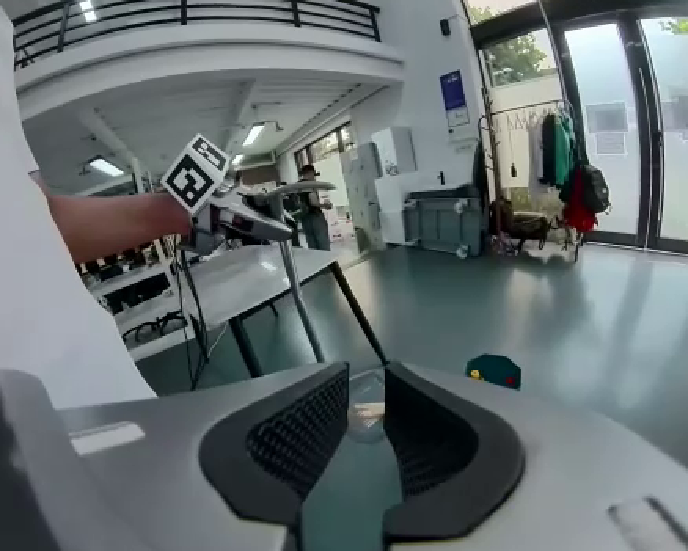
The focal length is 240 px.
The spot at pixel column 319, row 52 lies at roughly 1.87 meters from the camera.
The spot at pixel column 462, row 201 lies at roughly 2.19 meters from the camera.
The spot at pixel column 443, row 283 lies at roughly 2.02 meters from the camera.
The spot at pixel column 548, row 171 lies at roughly 1.51 meters from the camera.
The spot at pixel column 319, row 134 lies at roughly 4.45 meters from the camera.
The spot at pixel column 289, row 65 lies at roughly 1.77 meters from the camera.
